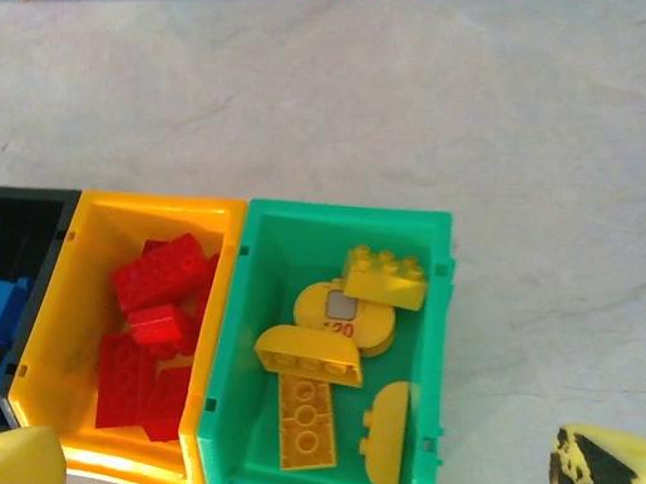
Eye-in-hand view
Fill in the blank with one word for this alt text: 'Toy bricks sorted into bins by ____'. colour
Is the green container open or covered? open, no lid
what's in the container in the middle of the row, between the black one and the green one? red toy bricks
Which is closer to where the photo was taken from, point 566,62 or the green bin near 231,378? The green bin near 231,378.
